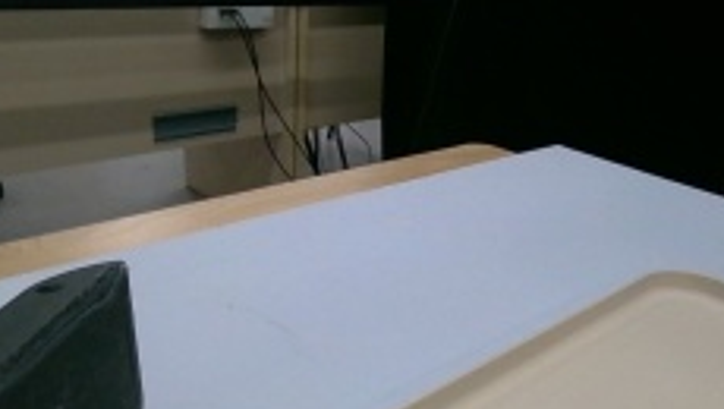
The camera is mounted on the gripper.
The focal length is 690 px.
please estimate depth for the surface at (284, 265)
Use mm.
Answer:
Its depth is about 414 millimetres.
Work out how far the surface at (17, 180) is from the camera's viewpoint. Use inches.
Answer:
Approximately 79.4 inches.
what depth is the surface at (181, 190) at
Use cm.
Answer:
It's about 203.7 centimetres away.
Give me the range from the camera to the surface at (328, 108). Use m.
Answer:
1.712 metres from the camera.
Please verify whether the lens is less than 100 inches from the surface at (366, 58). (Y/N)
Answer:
Y
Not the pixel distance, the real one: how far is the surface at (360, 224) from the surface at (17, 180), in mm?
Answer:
About 1834 millimetres, straight-line.
